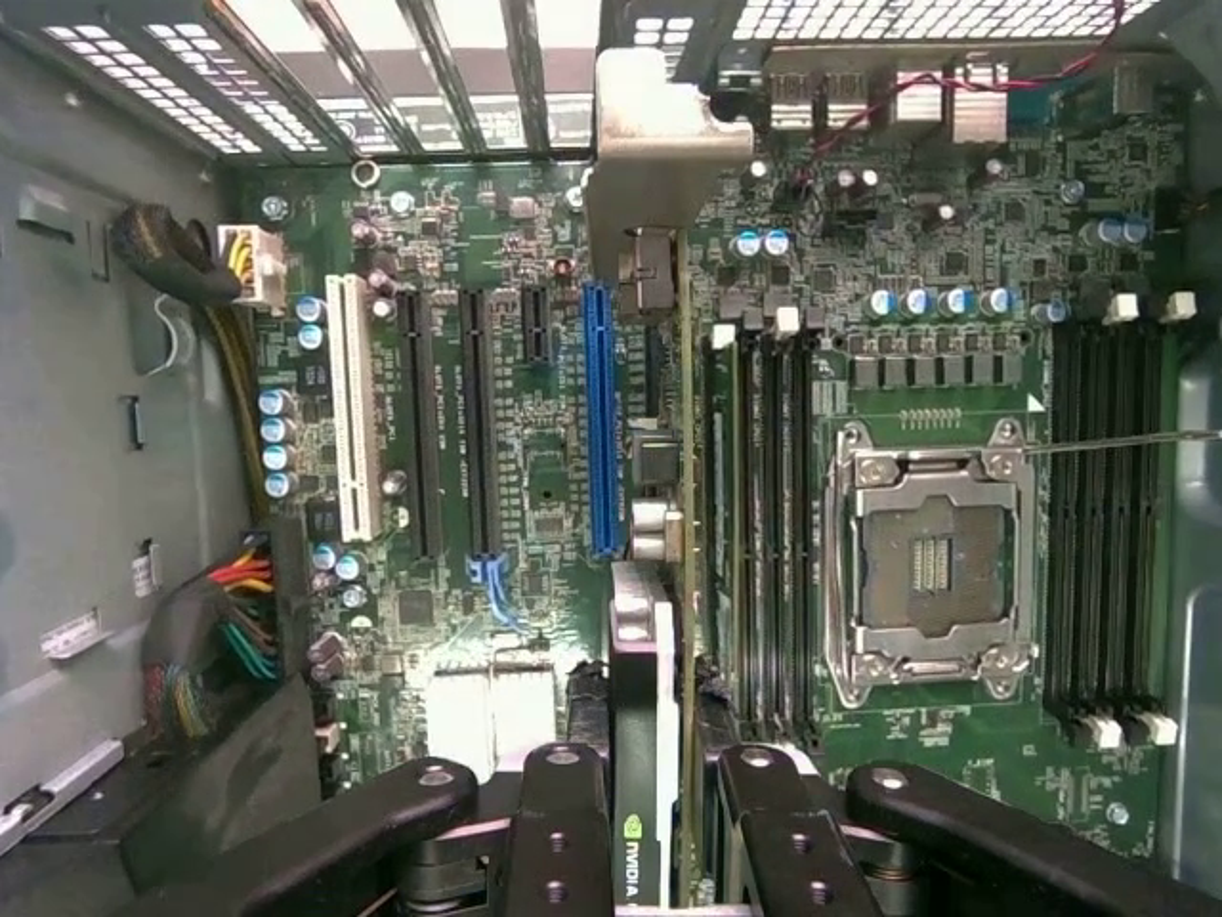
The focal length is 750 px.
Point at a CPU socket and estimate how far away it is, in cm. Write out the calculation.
Position in the image: (927, 526)
Edge pixels: (927, 450), (930, 681)
Size in the image = sqrt((930 - 927)**2 + (681 - 450)**2) = 231 px
Real size ~ 8.3 cm
Depth = focal length * real size / size in the image = 750 * 8.3 / 231 = 26.9 cm
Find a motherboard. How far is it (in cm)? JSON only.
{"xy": [902, 300], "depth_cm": 25.6}
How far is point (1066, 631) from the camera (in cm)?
26.9
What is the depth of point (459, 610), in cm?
26.2
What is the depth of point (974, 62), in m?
0.222
